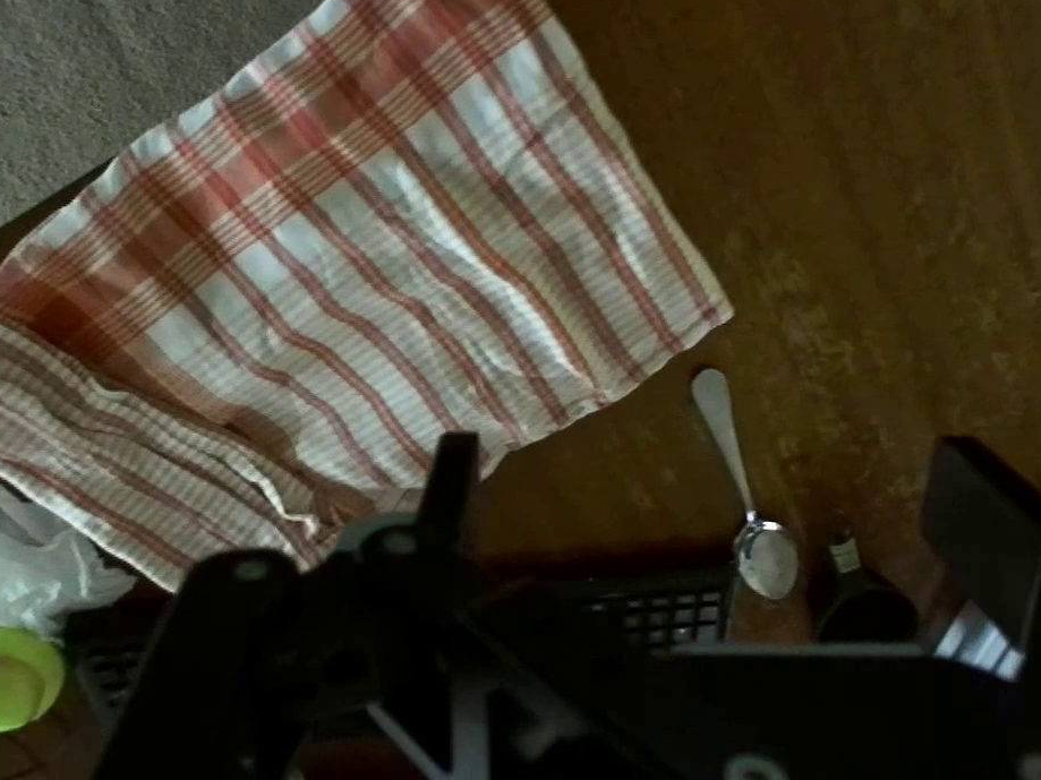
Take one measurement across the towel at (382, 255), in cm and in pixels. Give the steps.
Real size: about 39.0 cm
Endpoints: (39, 504), (603, 97)
Size in pixels = sqrt((603 - 39)^2 + (504 - 97)^2) = 696 px
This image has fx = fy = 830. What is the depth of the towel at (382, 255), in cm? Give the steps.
Depth = focal length * real size / size in pixels = 830 * 39.0 / 696 = 46.5 cm
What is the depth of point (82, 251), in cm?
42.7
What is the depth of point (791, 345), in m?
0.538
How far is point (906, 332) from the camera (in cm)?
54.6
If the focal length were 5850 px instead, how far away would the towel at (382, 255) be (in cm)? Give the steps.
Depth = focal length * real size / size in pixels = 5850 * 39.0 / 696 = 327.8 cm
